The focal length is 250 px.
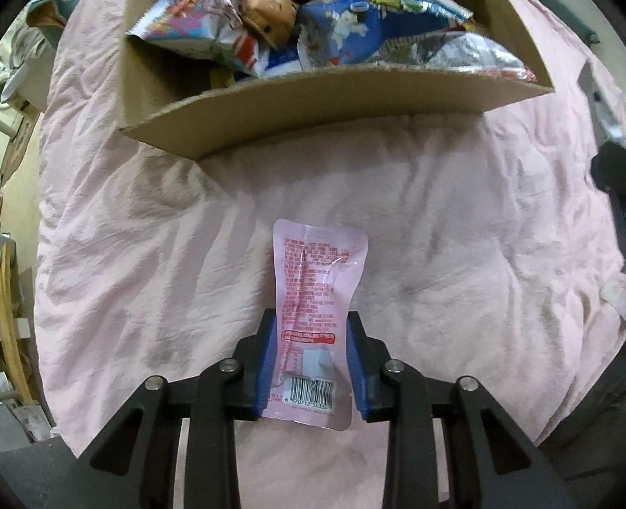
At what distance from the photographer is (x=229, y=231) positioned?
0.16m

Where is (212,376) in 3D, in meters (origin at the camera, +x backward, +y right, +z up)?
(-0.068, -0.032, -0.038)

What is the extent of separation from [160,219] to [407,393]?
0.599 ft

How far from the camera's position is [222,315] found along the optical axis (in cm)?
15.1

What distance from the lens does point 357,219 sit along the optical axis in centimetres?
16.5

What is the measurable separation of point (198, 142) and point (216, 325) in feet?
0.39

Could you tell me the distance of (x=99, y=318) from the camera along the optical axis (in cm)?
14.3

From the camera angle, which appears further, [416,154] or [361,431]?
[416,154]

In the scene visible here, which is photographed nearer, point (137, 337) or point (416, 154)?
point (137, 337)

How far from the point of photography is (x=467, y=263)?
0.16 meters

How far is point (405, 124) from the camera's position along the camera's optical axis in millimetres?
178

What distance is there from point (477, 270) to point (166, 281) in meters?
0.23

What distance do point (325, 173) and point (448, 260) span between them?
4.23 inches

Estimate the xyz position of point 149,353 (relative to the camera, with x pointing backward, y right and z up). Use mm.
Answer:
(-146, -118, -72)

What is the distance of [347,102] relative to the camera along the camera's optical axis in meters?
0.14

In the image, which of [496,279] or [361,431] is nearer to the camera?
[361,431]

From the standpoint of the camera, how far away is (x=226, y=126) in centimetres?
13.1
